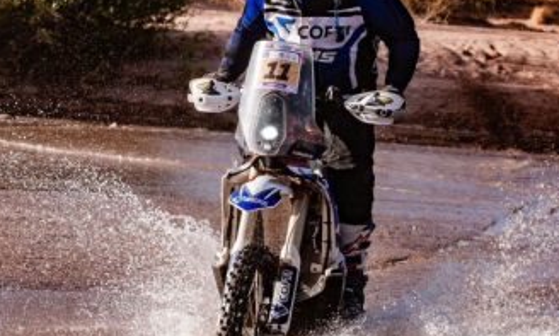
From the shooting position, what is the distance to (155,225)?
1135 centimetres

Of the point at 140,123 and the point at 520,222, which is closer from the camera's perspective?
the point at 520,222

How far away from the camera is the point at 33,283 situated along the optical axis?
8.99 meters

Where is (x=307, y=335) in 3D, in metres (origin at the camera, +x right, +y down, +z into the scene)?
(0.12, 0.71, 7.35)

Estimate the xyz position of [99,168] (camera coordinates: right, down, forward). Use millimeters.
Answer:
(-1491, 0, 14337)

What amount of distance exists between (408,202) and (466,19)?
572 inches

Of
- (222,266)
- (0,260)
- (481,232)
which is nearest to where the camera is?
(222,266)

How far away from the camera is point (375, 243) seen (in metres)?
11.1

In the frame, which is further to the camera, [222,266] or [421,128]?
[421,128]

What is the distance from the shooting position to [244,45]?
762cm

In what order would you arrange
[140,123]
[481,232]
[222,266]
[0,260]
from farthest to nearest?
1. [140,123]
2. [481,232]
3. [0,260]
4. [222,266]

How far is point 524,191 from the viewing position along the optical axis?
1456cm

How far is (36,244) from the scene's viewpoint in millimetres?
10238

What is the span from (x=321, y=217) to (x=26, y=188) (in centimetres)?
600

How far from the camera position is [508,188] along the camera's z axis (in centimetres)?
1467

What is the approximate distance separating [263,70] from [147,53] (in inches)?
551

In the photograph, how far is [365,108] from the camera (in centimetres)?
709

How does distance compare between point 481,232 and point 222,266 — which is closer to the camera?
point 222,266

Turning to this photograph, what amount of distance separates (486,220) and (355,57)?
208 inches

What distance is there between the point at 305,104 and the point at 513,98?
43.6 ft

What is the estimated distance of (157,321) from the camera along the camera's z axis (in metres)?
8.18

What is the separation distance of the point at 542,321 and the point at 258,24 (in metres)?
2.42

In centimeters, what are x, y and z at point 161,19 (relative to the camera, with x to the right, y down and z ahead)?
(-142, -178, 2073)
